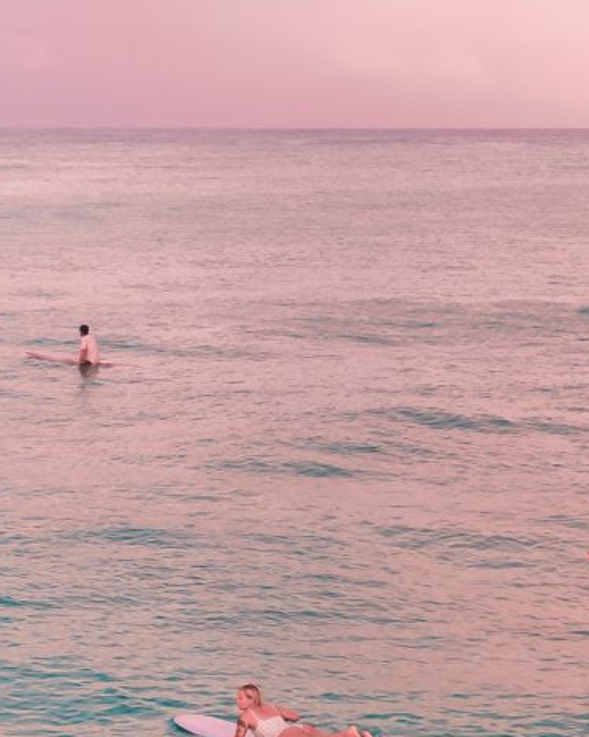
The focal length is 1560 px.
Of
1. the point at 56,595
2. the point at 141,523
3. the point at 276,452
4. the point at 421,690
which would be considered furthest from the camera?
the point at 276,452

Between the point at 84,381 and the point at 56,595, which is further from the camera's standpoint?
the point at 84,381

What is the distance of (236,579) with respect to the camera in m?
36.2

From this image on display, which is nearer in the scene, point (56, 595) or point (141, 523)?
point (56, 595)

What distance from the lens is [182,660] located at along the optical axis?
30.8m

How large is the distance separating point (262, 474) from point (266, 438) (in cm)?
552

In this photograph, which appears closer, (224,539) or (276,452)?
(224,539)

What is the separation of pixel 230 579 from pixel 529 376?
31.2m

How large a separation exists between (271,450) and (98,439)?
5.98 meters

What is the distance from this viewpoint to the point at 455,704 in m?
28.6

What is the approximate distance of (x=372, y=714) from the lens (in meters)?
28.1

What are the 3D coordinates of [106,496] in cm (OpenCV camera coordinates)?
(-529, 362, 4380)

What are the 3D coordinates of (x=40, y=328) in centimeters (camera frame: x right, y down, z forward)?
(-1293, -200, 7906)

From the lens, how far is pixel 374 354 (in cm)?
7079

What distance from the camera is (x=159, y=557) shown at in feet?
124

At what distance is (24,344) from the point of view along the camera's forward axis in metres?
73.5

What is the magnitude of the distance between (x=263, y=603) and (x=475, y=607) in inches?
183

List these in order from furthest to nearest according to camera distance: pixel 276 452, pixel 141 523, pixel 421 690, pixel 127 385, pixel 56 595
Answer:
pixel 127 385, pixel 276 452, pixel 141 523, pixel 56 595, pixel 421 690

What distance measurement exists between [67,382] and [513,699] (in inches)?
1436

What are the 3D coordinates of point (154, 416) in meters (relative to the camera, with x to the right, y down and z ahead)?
(-5.07, 1.73, 56.32)

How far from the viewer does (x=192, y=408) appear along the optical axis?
57.9m

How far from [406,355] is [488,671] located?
40671mm

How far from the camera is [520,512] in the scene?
139 ft
